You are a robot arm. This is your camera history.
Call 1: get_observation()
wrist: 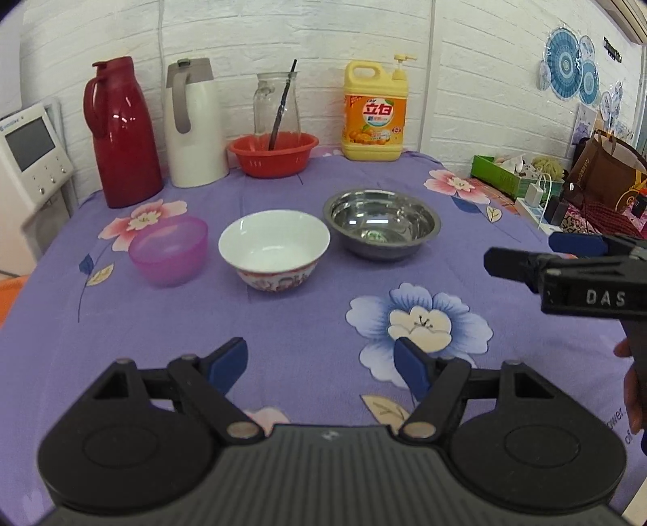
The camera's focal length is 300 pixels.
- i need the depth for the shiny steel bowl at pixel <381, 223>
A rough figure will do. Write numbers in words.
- Thirty-nine centimetres.
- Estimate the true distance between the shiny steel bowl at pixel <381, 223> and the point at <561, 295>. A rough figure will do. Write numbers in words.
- Twenty-nine centimetres.
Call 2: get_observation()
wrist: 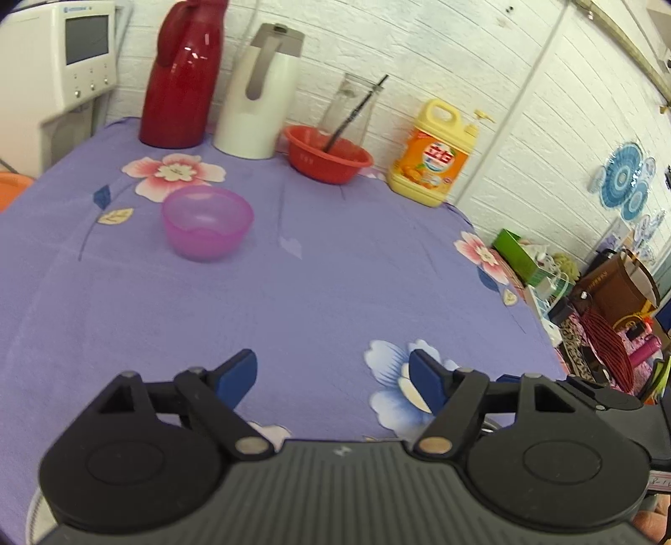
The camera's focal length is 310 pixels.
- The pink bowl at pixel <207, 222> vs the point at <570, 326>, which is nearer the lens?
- The pink bowl at pixel <207, 222>.
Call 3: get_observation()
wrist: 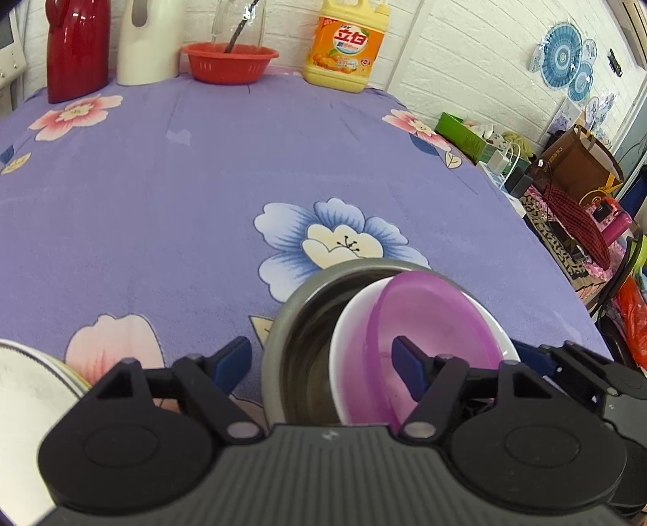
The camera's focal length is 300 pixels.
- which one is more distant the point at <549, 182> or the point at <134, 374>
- The point at <549, 182>.
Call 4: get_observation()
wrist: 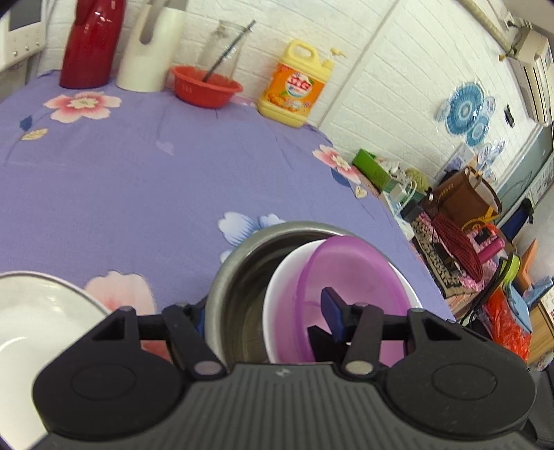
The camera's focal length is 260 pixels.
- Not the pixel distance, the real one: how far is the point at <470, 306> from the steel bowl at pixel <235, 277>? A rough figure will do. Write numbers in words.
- One hundred twenty-one centimetres.
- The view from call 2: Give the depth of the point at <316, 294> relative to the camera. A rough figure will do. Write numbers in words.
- Thirty-three centimetres.
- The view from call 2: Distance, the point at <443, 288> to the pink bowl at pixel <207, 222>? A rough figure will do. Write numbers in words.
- Thirty-three centimetres.
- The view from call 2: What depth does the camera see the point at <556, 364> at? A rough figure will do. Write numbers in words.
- Forty-two centimetres.
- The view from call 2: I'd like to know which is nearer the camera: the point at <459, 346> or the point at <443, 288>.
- The point at <459, 346>.
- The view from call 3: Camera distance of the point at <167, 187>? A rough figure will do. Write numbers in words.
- Twenty-two centimetres.
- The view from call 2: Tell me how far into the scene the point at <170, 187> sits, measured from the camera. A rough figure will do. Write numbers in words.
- Thirty-six centimetres.
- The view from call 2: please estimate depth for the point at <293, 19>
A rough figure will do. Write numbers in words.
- Forty-seven centimetres.
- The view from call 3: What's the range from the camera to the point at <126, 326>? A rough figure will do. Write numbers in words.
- Fourteen centimetres.
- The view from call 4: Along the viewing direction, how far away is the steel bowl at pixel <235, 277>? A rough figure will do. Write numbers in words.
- Fourteen centimetres.
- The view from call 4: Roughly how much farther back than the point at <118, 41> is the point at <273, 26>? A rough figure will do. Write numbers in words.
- Fourteen centimetres.
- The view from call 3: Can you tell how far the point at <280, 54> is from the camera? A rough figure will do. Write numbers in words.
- Fifty-five centimetres.
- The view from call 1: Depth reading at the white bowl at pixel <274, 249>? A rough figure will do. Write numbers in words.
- Thirty-four centimetres.
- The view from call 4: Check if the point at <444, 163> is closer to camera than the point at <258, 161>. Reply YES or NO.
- NO.
